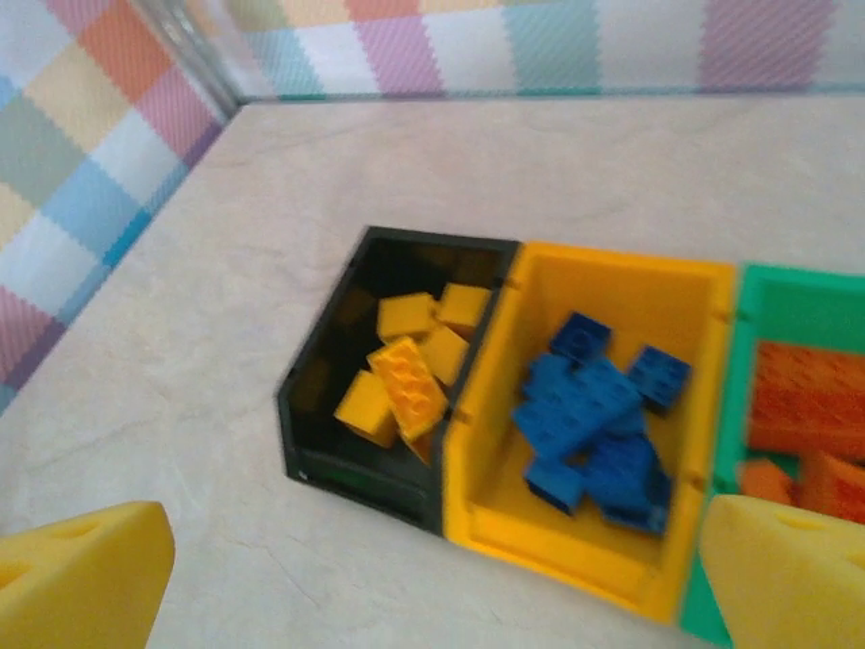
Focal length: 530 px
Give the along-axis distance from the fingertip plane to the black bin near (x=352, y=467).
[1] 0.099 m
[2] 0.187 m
2
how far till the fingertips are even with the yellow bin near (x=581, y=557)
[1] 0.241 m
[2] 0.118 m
2
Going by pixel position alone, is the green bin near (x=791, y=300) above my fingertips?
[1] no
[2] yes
2
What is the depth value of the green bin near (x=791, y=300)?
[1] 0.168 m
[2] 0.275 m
2
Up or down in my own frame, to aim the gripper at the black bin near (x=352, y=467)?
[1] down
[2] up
1
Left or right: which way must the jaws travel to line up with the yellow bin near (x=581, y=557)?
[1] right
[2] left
1
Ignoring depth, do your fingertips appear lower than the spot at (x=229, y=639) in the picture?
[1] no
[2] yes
1
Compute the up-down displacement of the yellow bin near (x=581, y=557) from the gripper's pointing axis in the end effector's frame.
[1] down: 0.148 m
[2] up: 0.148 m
1
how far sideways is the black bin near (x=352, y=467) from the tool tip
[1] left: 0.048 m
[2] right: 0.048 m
1
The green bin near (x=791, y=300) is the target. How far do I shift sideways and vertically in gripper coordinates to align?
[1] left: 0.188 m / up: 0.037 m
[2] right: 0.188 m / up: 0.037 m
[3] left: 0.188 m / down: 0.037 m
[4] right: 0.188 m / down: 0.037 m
4
